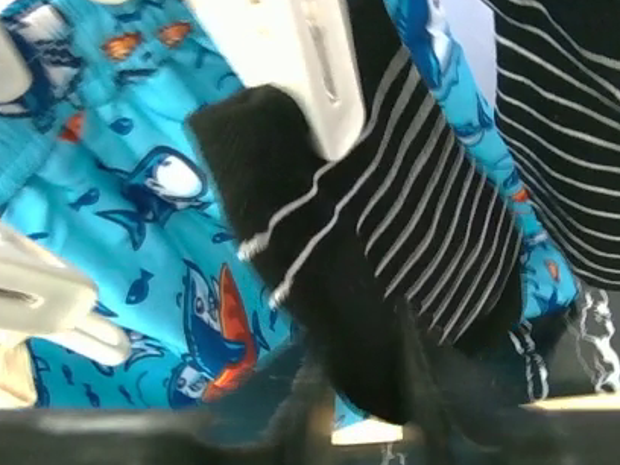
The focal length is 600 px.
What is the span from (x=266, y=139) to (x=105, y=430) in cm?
7.0

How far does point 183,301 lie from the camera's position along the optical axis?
281 millimetres

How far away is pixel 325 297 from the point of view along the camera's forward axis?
0.365 ft

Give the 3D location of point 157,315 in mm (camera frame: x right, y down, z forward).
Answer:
(-67, 37, 272)

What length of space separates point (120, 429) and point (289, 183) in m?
0.07

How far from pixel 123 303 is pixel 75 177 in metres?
0.06

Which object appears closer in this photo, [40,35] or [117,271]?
[40,35]

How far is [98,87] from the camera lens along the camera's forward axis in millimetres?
218

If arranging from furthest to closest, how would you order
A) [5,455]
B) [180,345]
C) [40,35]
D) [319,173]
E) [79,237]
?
1. [180,345]
2. [79,237]
3. [40,35]
4. [319,173]
5. [5,455]

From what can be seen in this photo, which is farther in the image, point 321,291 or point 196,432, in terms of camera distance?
point 321,291

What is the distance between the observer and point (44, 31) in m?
0.20

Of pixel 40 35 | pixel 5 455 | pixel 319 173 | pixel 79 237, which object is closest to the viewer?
pixel 5 455

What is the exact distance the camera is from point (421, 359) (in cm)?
9.8

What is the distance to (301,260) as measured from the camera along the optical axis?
4.21 inches

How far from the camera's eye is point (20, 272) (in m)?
0.11

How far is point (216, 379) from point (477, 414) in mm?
250

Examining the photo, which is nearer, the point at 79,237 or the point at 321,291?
the point at 321,291

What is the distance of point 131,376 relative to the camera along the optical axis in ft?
0.94

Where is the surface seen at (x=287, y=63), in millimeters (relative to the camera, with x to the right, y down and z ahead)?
(-3, -27, 97)

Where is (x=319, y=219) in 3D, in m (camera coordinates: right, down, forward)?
(0.002, -0.002, 0.110)

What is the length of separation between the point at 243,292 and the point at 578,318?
0.961ft

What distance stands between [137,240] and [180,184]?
3.0 centimetres

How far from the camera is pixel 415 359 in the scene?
98 mm
